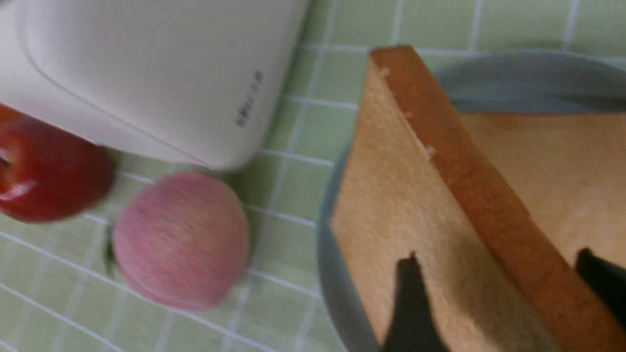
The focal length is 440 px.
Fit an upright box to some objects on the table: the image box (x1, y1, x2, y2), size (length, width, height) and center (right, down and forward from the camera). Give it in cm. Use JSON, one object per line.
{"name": "pink peach", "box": [112, 172, 248, 310], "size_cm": [7.3, 5.2, 7.4], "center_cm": [-6.5, 4.0, 26.1]}

